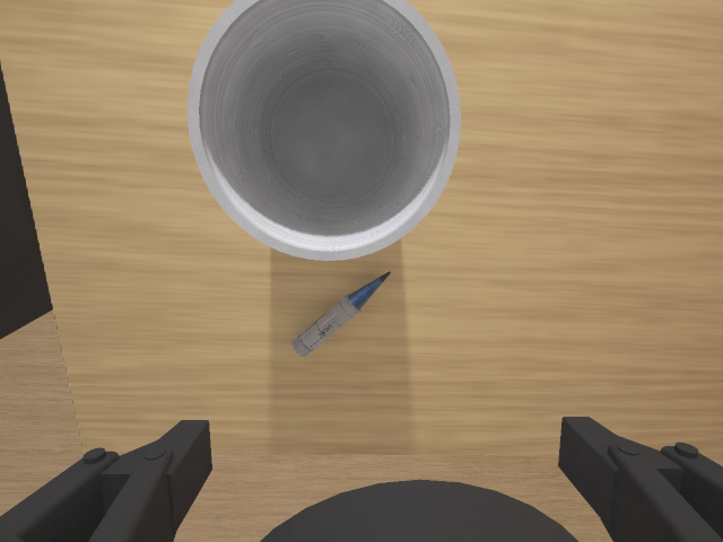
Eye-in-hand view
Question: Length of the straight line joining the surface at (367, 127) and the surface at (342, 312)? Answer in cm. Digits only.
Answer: 15.1

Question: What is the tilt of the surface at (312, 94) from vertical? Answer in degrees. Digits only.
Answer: 90

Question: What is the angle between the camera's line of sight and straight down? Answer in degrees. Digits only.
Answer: 19

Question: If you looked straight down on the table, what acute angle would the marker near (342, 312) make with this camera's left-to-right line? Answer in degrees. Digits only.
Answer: 41

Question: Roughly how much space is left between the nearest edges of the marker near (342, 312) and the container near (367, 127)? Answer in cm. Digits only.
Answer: 6.8

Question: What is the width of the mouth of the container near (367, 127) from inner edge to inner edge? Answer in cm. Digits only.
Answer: 9.3

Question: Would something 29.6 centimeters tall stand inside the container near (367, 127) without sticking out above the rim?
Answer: no

